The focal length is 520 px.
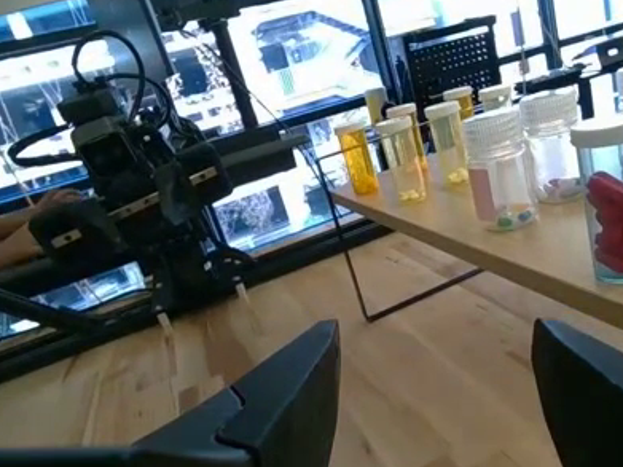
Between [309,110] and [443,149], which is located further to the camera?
[309,110]

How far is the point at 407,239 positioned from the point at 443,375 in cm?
35.8

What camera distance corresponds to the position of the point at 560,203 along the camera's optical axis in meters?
0.285

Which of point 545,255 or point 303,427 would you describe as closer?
point 303,427

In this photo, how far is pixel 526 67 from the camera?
156.20 inches

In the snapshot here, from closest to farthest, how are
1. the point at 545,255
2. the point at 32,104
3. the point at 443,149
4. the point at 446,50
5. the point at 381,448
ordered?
the point at 545,255 → the point at 381,448 → the point at 443,149 → the point at 32,104 → the point at 446,50

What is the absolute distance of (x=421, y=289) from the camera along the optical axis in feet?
1.889

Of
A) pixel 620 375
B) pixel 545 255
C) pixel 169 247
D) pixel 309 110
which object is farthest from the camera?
pixel 309 110

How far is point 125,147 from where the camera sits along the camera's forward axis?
588 millimetres

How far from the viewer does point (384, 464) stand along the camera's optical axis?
1.107ft

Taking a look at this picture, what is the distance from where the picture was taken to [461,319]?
48.6 centimetres

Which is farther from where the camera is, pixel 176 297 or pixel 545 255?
pixel 176 297

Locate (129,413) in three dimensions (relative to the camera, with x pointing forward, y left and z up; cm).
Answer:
(52.1, 17.0, -17.3)

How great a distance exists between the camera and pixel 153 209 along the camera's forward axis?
0.581 m

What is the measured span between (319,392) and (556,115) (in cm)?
24.9

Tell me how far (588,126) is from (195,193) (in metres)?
0.478

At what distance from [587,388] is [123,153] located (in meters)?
0.573

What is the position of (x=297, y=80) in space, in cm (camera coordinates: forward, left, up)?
(379.1, 8.1, 108.8)

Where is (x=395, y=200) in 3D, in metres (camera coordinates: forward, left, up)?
(0.404, -0.068, 0.026)

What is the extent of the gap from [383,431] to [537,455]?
0.374ft

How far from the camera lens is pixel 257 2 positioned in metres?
3.765

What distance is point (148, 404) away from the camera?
0.526 metres

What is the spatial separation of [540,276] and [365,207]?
0.215 m
